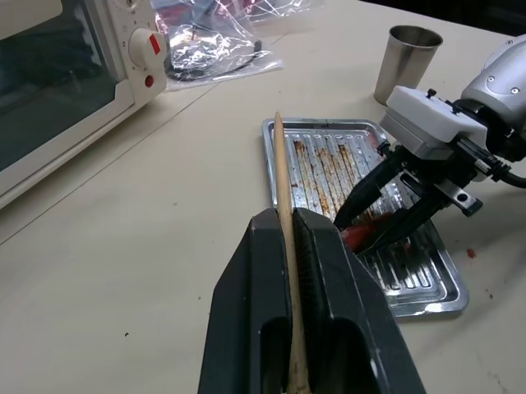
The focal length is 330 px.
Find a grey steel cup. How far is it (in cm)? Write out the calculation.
Position in the image: (412, 48)
Edges: (383, 61), (424, 71)
Span in pixels = √((424 − 383)² + (71 − 61)²) = 42 px
Real span ≈ 5.0 cm
Distance = focal length × real span / span in pixels = 330 × 5.0 / 42 = 39.3 cm
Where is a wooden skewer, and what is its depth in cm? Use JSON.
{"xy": [298, 373], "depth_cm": 6.8}
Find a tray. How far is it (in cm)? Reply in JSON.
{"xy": [331, 152], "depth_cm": 33.4}
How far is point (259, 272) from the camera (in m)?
0.066
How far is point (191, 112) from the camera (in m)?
0.377
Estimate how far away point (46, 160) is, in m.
0.277
